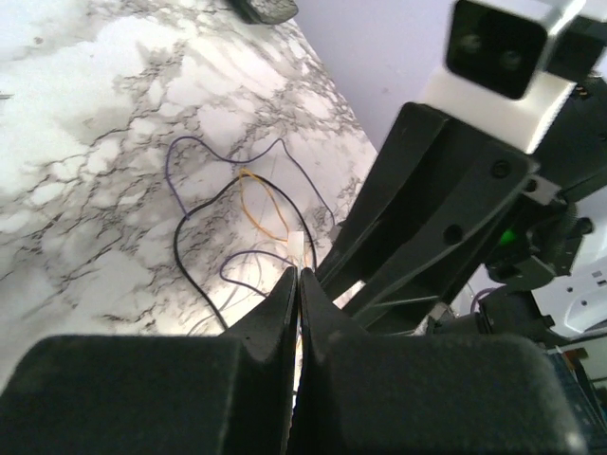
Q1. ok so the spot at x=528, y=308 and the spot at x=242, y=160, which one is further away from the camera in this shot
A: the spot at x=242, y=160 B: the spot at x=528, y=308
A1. B: the spot at x=528, y=308

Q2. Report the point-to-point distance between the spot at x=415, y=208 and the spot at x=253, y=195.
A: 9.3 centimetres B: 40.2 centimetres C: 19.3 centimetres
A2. C: 19.3 centimetres

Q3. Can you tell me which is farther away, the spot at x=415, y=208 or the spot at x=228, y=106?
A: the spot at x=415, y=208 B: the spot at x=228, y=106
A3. B: the spot at x=228, y=106

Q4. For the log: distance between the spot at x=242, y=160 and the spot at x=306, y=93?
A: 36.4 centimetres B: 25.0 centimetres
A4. B: 25.0 centimetres

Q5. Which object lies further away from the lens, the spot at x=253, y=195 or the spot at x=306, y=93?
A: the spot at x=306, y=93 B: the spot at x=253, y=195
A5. A: the spot at x=306, y=93

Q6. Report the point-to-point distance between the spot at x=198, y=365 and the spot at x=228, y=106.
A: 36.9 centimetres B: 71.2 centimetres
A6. A: 36.9 centimetres

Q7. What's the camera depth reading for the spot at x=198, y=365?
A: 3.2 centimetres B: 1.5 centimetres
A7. A: 3.2 centimetres

